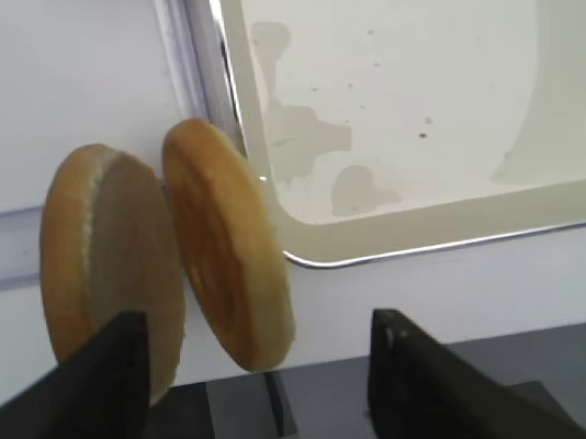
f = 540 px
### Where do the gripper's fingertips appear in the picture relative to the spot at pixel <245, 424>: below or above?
In the picture, the gripper's fingertips are above the spot at pixel <245, 424>.

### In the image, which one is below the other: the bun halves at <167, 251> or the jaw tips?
In the image, the jaw tips are below the bun halves at <167, 251>.

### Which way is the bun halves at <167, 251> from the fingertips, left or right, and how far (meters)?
To line the gripper up with the bun halves at <167, 251>, it needs to move 0.035 m left.

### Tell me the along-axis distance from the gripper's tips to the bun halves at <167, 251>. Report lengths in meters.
For the fingertips to be even with the bun halves at <167, 251>, the arm must advance 0.092 m.

